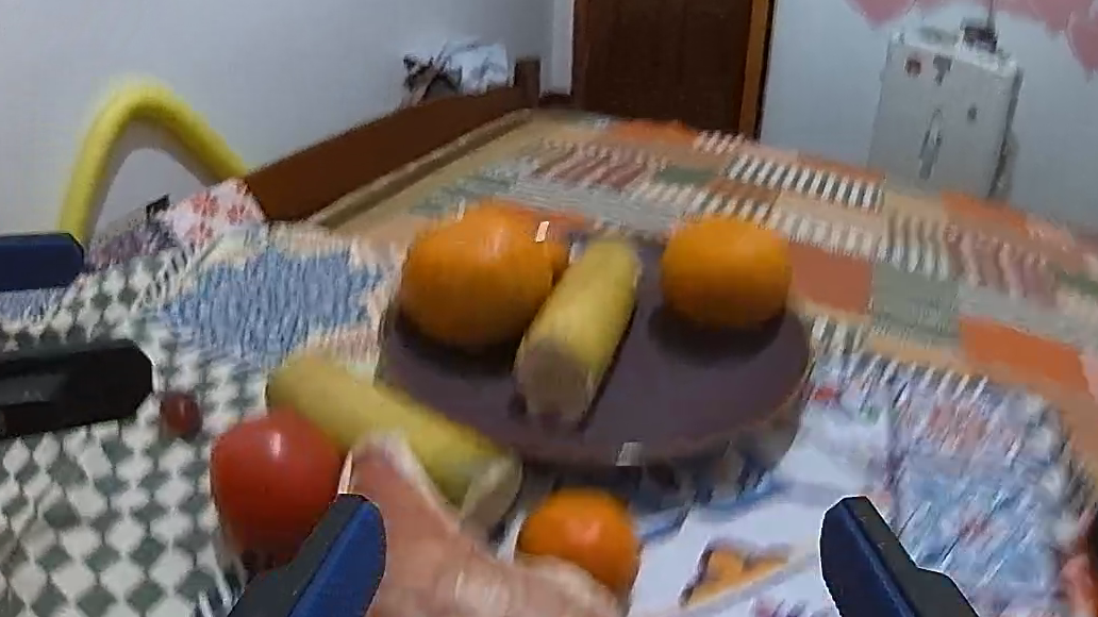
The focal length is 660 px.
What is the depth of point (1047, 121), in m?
1.64
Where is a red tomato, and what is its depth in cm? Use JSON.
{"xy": [272, 467], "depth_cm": 18.2}
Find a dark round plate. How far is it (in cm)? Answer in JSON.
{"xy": [685, 389], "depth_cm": 27.9}
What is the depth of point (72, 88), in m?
0.91
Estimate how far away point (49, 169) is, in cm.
91.2
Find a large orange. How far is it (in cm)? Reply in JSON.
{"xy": [721, 270], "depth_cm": 29.2}
